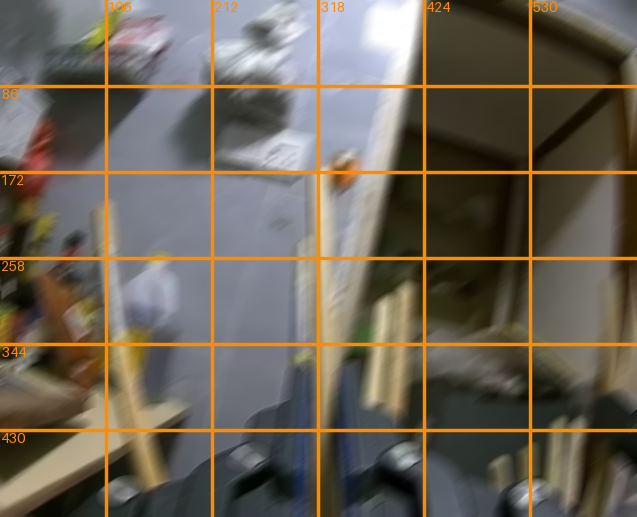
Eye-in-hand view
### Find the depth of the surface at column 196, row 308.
72.8 cm.

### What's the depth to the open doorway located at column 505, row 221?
202.7 cm.

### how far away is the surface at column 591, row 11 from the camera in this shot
89.0 cm.

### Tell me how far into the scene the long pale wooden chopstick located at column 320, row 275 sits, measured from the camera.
15.1 cm.

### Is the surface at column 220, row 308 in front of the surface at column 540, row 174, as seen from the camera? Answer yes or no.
Yes.

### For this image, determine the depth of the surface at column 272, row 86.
72.1 cm.

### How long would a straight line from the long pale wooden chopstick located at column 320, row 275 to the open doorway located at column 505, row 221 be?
213.1 cm.

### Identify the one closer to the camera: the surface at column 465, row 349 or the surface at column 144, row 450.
The surface at column 144, row 450.

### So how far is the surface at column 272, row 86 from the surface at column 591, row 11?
104.3 cm.

